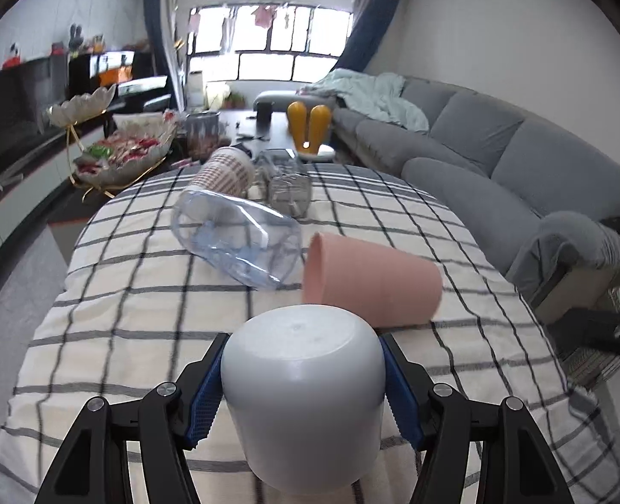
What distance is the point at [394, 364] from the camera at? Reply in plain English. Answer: Judging by eye, the point at [394, 364] is 84 mm from the camera.
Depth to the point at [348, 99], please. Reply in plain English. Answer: The point at [348, 99] lies at roughly 1933 mm from the camera.
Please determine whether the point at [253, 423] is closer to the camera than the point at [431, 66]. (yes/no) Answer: yes
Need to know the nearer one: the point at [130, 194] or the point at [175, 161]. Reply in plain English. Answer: Of the two, the point at [130, 194] and the point at [175, 161], the one nearest the camera is the point at [130, 194].
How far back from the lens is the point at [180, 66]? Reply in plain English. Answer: The point at [180, 66] lies at roughly 3050 mm from the camera.
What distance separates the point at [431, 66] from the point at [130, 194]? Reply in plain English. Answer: A string stretched from the point at [431, 66] to the point at [130, 194] would measure 2896 mm.
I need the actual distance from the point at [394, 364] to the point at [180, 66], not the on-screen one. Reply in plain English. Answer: The straight-line distance between the point at [394, 364] and the point at [180, 66] is 4729 mm.
